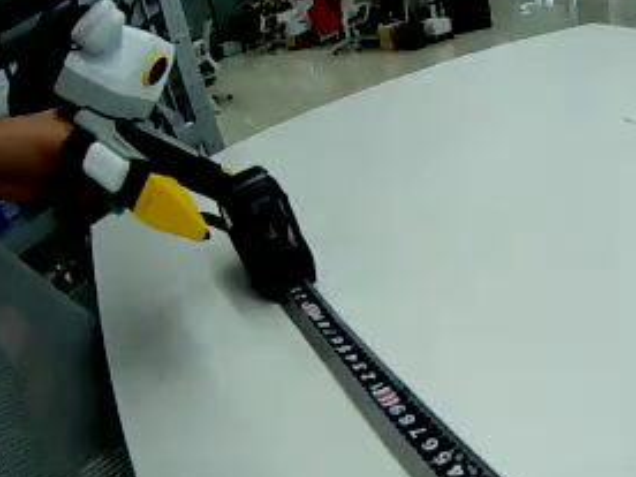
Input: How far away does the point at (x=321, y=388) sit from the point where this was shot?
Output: Roughly 10.8 inches.
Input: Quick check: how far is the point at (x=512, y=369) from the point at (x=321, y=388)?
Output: Roughly 4.3 inches.
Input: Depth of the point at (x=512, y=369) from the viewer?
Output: Roughly 9.4 inches.
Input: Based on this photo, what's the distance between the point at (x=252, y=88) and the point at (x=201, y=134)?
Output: Roughly 145.3 inches.
